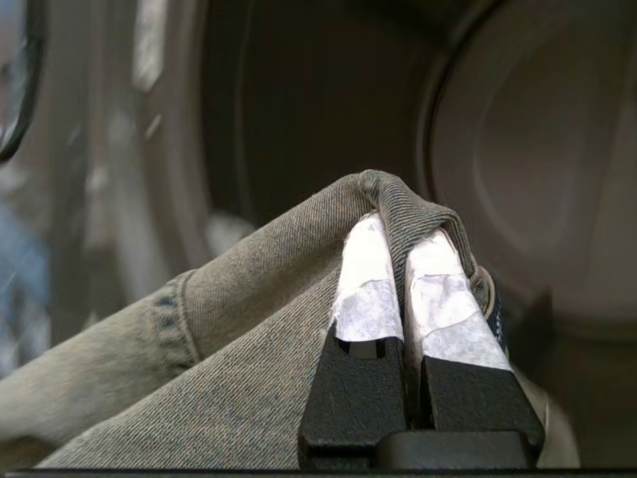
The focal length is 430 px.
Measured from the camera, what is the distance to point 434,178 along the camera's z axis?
0.851 m

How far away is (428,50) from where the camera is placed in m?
0.782

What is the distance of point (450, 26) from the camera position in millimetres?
771

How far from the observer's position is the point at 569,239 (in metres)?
0.714

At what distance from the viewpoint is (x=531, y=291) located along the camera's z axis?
0.751 metres

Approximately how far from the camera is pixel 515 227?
30.31 inches

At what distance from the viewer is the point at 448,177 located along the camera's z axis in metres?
0.843

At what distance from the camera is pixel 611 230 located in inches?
26.48
